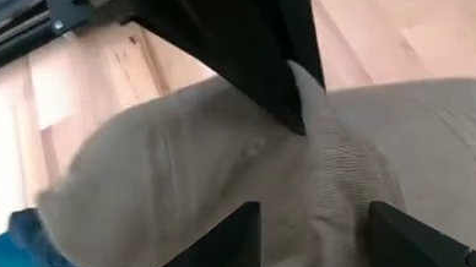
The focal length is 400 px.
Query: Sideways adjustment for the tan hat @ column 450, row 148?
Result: 5.1 centimetres to the right
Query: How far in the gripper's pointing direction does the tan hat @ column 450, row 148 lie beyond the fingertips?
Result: about 3.7 centimetres
